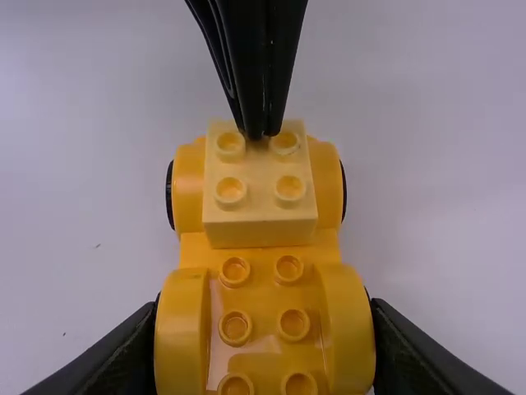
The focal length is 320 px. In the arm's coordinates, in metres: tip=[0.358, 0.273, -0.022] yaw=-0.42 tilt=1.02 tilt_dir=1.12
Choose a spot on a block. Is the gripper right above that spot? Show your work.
Block: pixel (259, 233)
Spot straight below the gripper: (266, 319)
Error right in the image: about -0.002 m
Error up in the image: about 0.020 m
Image right, in the arm's axes = (cos(yaw), sin(yaw)) = (cos(-0.42), sin(-0.42)) = (0.913, -0.408)
Image up, in the arm's axes = (-sin(yaw), cos(yaw)) = (0.408, 0.913)
Move = error right * image right + error up * image up = -0.002 * (0.913, -0.408) + 0.020 * (0.408, 0.913) = (0.006, 0.019) m
New position = tip + move = (0.358, 0.273) + (0.006, 0.019) = (0.364, 0.292) m
Length of the move = sqrt(0.006^2 + 0.019^2) = 0.01992 m
Lined up (within 0.02 m)? 0.01992 < 0.02, so yes
